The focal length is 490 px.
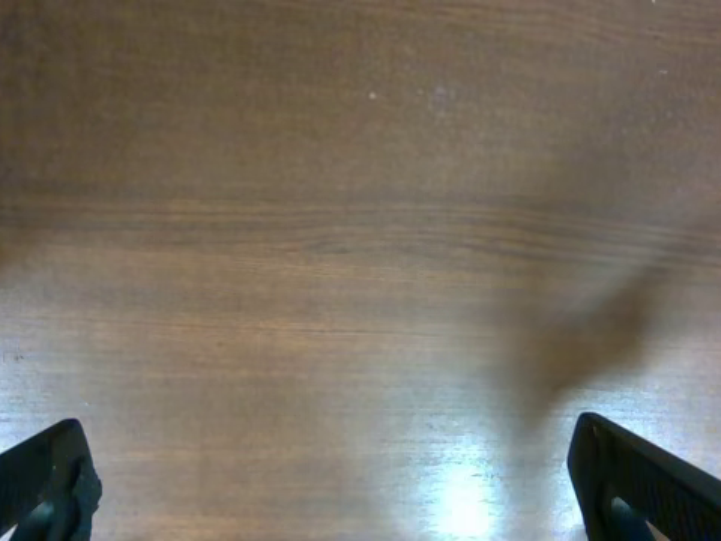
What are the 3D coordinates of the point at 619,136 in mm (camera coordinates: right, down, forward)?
(204, -106, 395)

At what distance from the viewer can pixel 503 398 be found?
16.44 inches

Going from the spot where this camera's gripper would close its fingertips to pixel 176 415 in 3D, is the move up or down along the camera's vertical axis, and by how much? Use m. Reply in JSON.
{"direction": "down", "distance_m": 0.078}

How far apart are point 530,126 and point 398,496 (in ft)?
1.049

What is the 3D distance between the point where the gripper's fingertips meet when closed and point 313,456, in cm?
32.3

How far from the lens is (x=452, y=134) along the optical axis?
1.214 ft

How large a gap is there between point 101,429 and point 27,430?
5.3 centimetres

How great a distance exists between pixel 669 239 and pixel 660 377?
12.3cm

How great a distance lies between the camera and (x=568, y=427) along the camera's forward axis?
43.4cm

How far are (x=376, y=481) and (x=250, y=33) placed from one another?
360mm

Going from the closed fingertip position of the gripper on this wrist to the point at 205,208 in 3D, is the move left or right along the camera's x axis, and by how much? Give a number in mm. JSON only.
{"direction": "left", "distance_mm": 106}

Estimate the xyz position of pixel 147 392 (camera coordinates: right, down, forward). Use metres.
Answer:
(-0.162, 0.093, 0.361)

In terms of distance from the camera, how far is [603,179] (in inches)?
15.71

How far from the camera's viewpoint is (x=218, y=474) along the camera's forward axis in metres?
0.382

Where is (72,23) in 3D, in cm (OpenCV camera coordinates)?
(-19.1, -16.4, 31.0)

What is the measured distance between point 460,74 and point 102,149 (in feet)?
0.858

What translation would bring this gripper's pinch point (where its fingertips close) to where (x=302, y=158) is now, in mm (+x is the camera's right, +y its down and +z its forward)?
(-36, -115, 258)

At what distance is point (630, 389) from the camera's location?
439 mm

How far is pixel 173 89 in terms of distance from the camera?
32.8cm

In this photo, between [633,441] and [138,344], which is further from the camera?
[138,344]

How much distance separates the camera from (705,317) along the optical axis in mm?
440

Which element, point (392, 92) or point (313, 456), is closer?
point (392, 92)

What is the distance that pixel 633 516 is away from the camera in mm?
84

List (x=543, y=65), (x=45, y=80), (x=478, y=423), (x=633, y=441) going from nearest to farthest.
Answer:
1. (x=633, y=441)
2. (x=45, y=80)
3. (x=543, y=65)
4. (x=478, y=423)

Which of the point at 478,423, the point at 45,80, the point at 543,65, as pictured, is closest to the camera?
the point at 45,80

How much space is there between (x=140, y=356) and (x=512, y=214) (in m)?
0.306

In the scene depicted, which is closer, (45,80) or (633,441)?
(633,441)
